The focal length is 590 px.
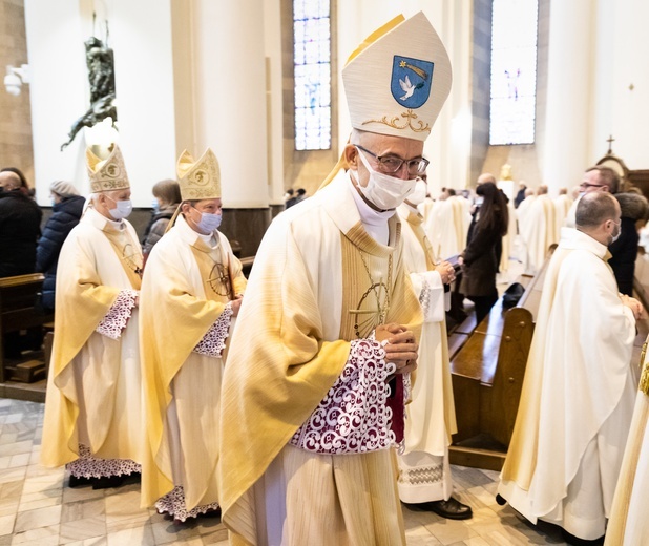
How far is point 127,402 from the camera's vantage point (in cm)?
376

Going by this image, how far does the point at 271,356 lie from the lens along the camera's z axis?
165 cm

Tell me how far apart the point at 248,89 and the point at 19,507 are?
5130 millimetres

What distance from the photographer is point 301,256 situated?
5.75 feet

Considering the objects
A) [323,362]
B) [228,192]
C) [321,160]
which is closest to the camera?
[323,362]

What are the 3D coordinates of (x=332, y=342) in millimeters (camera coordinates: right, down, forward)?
(23, 207, 1754)

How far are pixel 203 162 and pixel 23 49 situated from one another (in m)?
11.5

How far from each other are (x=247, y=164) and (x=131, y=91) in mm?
1692

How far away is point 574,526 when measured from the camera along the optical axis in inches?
119

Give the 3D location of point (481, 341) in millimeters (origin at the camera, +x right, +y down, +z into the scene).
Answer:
(1377, 603, 5188)

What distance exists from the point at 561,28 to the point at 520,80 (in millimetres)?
7020

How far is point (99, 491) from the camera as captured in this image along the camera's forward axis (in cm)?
379

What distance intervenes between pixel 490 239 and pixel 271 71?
488 cm

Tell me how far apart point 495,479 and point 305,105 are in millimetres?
17956

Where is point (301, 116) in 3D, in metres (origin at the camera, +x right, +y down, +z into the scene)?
(-0.78, -5.41, 20.39)

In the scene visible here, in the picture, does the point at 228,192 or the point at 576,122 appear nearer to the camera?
the point at 228,192

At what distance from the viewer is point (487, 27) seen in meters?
19.9

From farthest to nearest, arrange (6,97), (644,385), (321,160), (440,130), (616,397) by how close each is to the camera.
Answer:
(321,160) > (440,130) > (6,97) > (616,397) > (644,385)

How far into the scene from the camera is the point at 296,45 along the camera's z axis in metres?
20.1

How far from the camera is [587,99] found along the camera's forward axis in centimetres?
1371

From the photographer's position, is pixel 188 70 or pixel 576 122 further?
pixel 576 122

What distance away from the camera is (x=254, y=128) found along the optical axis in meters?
7.18

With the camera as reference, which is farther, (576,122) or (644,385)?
(576,122)
